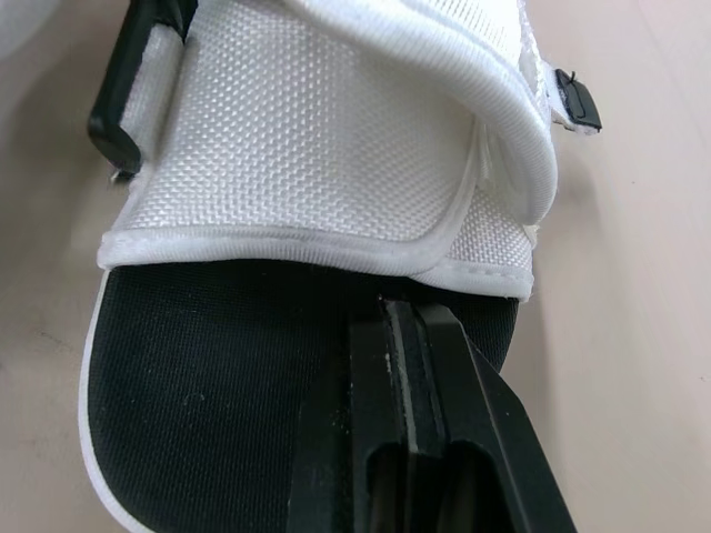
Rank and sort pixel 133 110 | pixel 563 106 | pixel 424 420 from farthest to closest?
1. pixel 563 106
2. pixel 133 110
3. pixel 424 420

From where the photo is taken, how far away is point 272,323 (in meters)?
0.091

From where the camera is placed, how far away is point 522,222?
10.7cm

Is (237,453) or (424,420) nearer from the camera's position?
(424,420)

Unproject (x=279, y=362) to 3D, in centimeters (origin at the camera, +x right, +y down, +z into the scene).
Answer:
(-1.5, 2.0, 9.0)

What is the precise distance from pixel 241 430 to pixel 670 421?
13.1 cm

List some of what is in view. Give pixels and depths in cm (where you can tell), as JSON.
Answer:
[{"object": "black footbed", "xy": [223, 355], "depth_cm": 8.8}, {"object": "white mesh strap", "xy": [323, 146]}]

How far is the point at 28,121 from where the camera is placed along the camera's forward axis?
11.8 cm

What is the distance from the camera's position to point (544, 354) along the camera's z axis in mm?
131

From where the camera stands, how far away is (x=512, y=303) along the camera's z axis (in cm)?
11.2

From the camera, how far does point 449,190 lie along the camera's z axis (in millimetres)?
92

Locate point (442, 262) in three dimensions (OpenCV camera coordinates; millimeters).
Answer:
(19, -1, 91)

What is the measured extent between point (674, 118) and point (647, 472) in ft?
0.634

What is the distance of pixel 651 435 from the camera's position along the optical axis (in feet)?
0.419

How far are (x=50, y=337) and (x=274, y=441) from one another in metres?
0.061

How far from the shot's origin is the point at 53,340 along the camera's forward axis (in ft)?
0.334

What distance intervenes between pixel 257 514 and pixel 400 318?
0.047 meters

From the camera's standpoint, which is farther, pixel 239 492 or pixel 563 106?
pixel 563 106
